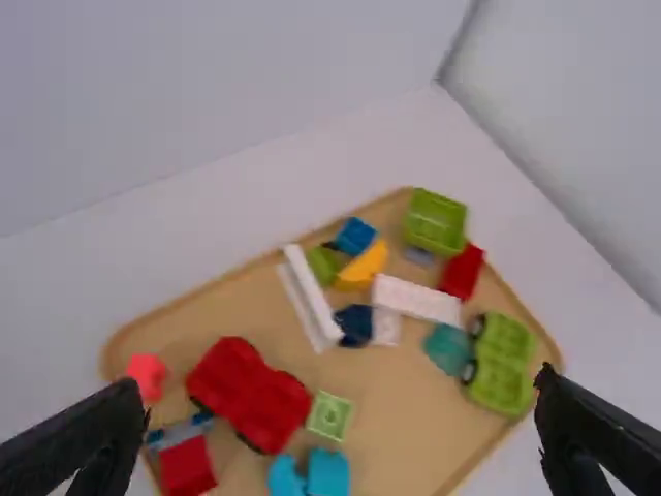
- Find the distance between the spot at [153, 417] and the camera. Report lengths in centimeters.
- 32.3cm
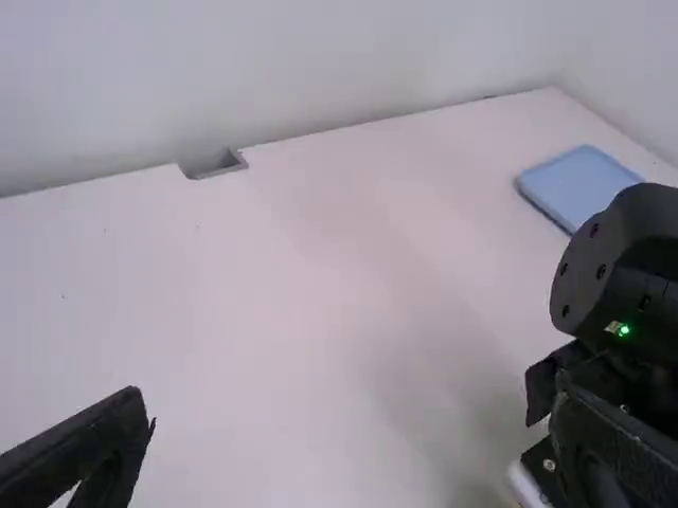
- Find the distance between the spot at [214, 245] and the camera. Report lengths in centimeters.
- 35.8cm
